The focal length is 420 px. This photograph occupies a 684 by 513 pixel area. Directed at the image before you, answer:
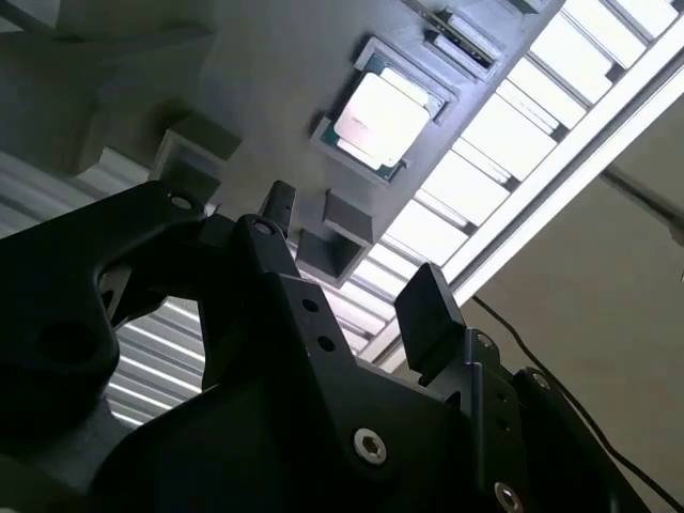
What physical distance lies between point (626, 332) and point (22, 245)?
1.702 m

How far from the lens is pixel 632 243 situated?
122.6cm

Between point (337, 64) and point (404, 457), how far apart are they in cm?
21.4

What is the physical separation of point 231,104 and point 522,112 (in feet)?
0.558

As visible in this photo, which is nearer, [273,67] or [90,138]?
[90,138]

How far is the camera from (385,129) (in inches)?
9.18

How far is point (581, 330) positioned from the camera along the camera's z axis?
141.1cm

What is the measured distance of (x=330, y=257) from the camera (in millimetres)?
276

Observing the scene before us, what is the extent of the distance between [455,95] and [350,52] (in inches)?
2.48

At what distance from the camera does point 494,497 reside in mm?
64

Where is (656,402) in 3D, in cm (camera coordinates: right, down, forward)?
(120.2, 55.9, 159.3)

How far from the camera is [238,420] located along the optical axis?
0.065 metres

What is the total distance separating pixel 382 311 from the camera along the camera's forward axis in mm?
329

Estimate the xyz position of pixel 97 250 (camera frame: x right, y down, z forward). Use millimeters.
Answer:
(-44, -1, 75)

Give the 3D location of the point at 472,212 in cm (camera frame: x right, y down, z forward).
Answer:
(8.8, -2.9, 28.2)

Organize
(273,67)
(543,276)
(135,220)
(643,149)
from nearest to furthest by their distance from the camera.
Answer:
(135,220) → (273,67) → (643,149) → (543,276)

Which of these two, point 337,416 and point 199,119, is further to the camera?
point 199,119

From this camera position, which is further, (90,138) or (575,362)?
(575,362)

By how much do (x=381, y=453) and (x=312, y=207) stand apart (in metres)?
0.223

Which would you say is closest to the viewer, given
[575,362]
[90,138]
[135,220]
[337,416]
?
[337,416]

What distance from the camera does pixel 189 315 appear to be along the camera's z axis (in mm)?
336

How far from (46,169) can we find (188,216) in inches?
2.12

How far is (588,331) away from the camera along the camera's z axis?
1.414 metres
